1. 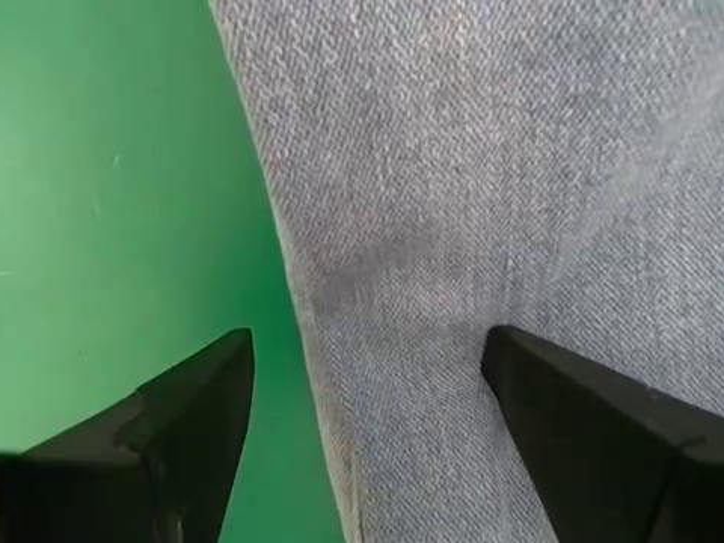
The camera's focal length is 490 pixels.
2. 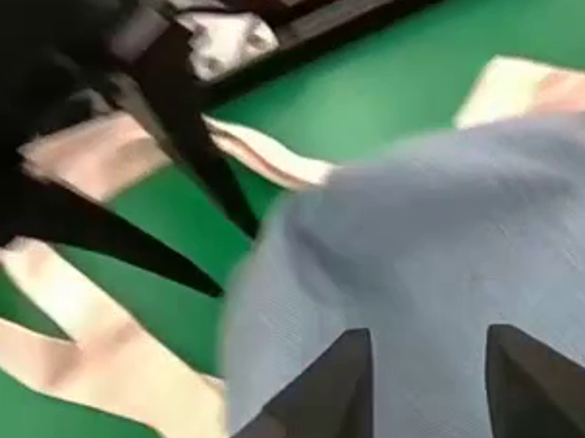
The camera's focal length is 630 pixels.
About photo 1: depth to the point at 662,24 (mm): 93
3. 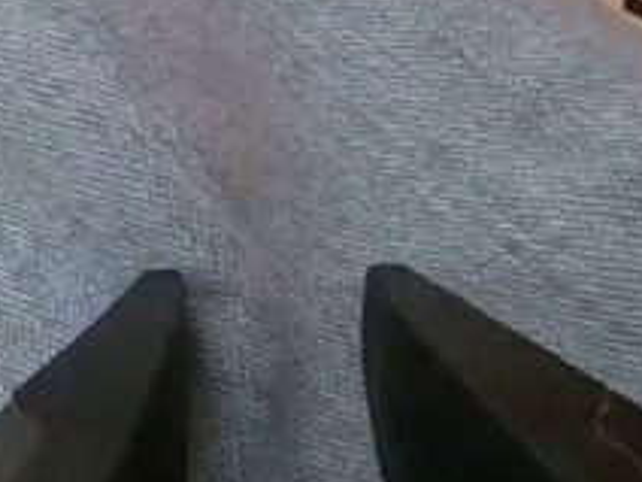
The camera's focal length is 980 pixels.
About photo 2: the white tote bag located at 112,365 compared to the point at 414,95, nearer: white tote bag located at 112,365
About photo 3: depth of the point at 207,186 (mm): 120
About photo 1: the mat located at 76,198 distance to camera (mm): 104
